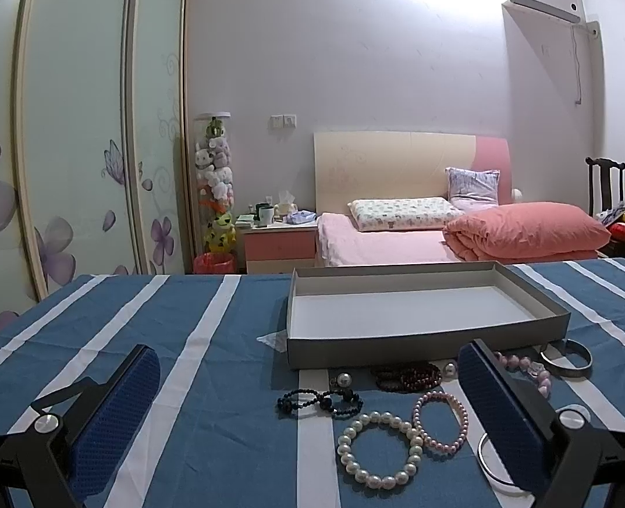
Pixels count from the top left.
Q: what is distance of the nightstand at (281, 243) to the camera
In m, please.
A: That's 2.15 metres.
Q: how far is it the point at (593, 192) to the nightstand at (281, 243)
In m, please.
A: They're about 2.46 metres apart.
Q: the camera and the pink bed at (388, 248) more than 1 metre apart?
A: Yes
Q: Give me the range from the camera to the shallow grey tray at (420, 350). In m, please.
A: It's about 0.33 metres away.
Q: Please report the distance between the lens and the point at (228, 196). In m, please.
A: Roughly 2.24 metres.
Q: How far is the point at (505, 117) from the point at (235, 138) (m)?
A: About 2.02 metres, straight-line.
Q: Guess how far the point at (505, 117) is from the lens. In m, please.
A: The depth is 2.32 metres.
